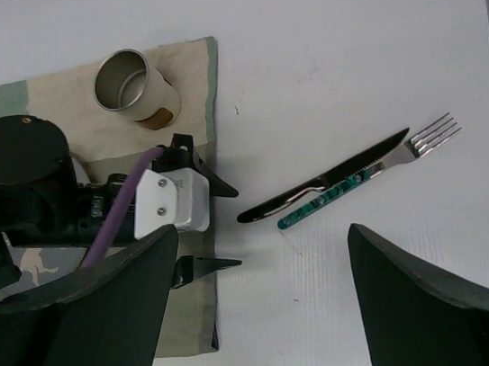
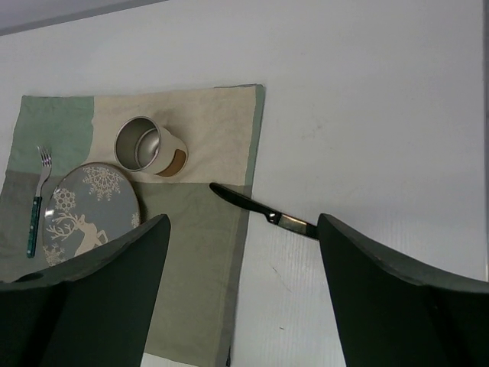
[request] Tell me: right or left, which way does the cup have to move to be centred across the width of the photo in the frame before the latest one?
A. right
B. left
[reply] A.
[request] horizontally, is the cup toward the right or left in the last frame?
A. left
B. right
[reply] A.
